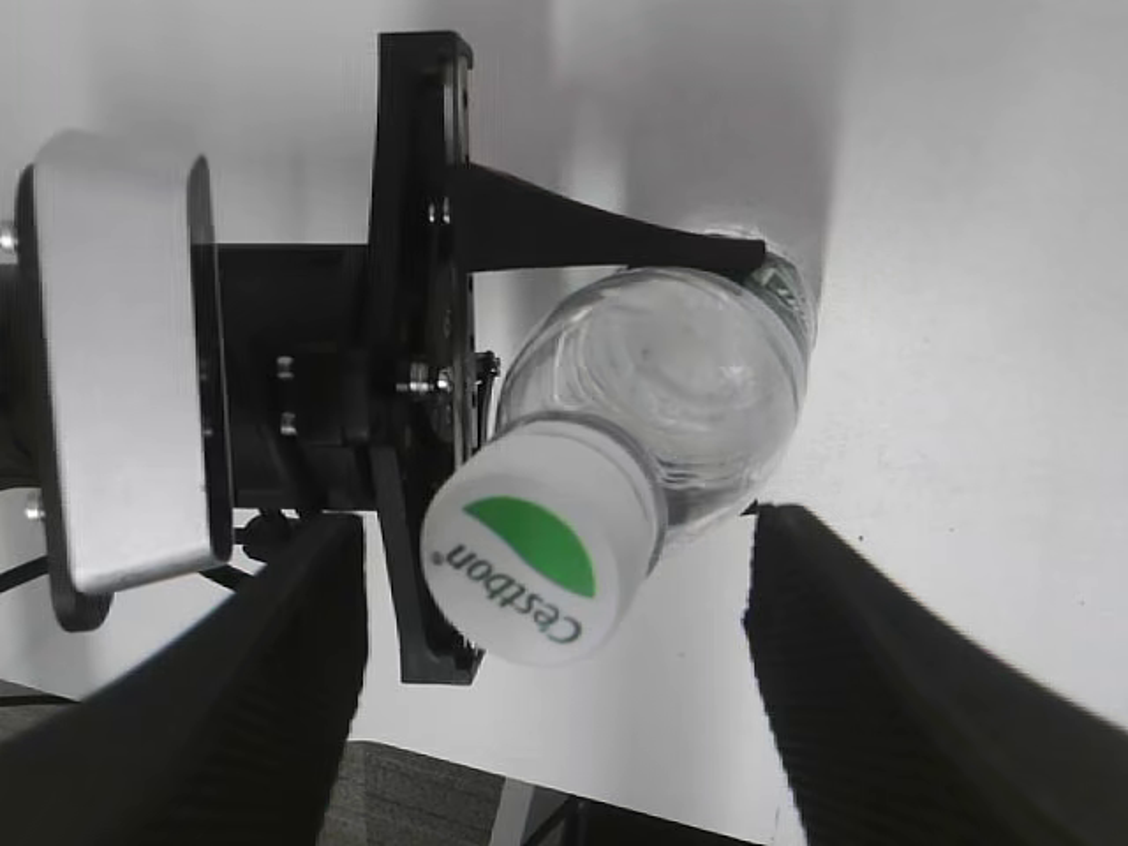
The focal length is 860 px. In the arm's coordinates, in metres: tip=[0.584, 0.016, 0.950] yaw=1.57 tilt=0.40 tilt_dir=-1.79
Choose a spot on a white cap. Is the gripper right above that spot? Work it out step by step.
White cap: at (541, 533)
Spot straight below the gripper: (559, 572)
Gap right in the image ≈ -0.001 m
Gap up in the image ≈ 0.007 m
Image right, in the arm's axes = (cos(yaw), sin(yaw)) = (cos(1.57), sin(1.57)) = (0.001, 1.000)
Image up, in the arm's axes = (-sin(yaw), cos(yaw)) = (-1.000, 0.001)
Move = gap right × image right + gap up × image up = -0.001 × (0.001, 1.000) + 0.007 × (-1.000, 0.001) = (-0.007, -0.001) m
Goal = tip + move = (0.584, 0.016) + (-0.007, -0.001) = (0.577, 0.015) m
Distance to move = √((-0.007)² + (-0.001)²) = 0.007 m
Lined up (within 0.02 m)? 0.007 < 0.02, so yes
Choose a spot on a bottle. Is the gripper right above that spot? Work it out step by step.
Bottle: at (653, 397)
Spot straight below the gripper: (559, 572)
Gap right in the image ≈ 0.000 m
Gap up in the image ≈ 0.009 m
Image right, in the arm's axes = (cos(yaw), sin(yaw)) = (cos(1.57), sin(1.57)) = (0.001, 1.000)
Image up, in the arm's axes = (-sin(yaw), cos(yaw)) = (-1.000, 0.001)
Move = gap right × image right + gap up × image up = 0.000 × (0.001, 1.000) + 0.009 × (-1.000, 0.001) = (-0.009, 0.000) m
Goal = tip + move = (0.584, 0.016) + (-0.009, 0.000) = (0.575, 0.016) m
Distance to move = √((-0.009)² + 0.000²) = 0.009 m
Lined up (within 0.02 m)? 0.009 < 0.02, so yes
